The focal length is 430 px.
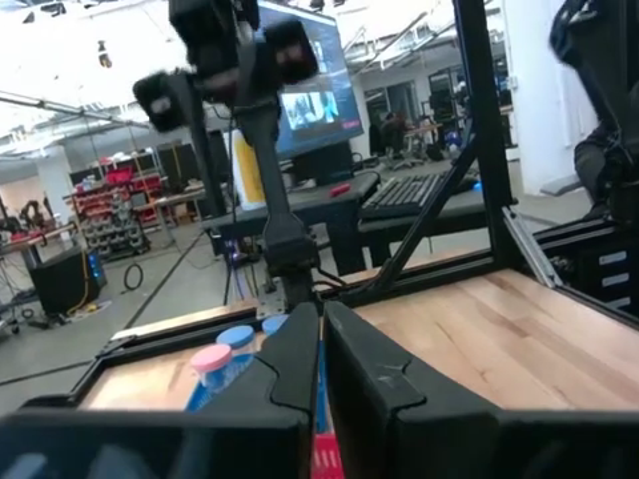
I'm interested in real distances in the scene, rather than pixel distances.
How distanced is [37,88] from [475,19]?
523.2 centimetres

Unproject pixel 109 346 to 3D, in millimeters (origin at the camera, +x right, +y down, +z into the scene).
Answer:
(-386, 197, 757)

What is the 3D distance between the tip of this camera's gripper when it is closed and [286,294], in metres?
0.64

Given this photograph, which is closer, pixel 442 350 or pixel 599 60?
pixel 442 350

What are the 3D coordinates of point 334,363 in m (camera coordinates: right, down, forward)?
(0.003, 0.025, 0.087)

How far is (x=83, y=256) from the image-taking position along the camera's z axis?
4218 millimetres

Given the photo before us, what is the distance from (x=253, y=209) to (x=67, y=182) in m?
4.81

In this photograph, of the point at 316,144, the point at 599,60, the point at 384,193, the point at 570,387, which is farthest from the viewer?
the point at 316,144

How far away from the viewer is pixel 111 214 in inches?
203.30

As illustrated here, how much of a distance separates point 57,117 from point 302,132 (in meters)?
4.77

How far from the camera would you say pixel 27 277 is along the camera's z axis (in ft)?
14.78

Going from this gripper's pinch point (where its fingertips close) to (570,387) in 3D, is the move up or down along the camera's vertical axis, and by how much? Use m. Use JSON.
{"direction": "down", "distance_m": 0.126}

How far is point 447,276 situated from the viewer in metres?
0.76

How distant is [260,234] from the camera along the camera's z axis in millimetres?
1118

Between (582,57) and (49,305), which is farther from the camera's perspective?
(49,305)

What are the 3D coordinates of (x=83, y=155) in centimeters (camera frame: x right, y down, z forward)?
(-286.8, -102.7, 497.5)

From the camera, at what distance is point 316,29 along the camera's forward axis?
136.1 centimetres

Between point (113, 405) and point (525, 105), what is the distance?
4.03m

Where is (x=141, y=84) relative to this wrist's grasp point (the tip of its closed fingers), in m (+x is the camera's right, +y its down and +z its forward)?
(-0.184, -0.181, 0.321)

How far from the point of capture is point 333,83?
4.711ft

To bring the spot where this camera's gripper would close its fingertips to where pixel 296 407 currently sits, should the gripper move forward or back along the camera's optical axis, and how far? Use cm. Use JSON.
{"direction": "back", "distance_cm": 5.2}

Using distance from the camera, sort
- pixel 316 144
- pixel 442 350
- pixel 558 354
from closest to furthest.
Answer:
pixel 558 354 → pixel 442 350 → pixel 316 144

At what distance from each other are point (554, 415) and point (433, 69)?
5.56 m

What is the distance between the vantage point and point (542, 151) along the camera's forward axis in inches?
148.95

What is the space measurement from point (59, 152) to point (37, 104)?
0.60 m

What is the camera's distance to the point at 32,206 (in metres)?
4.76
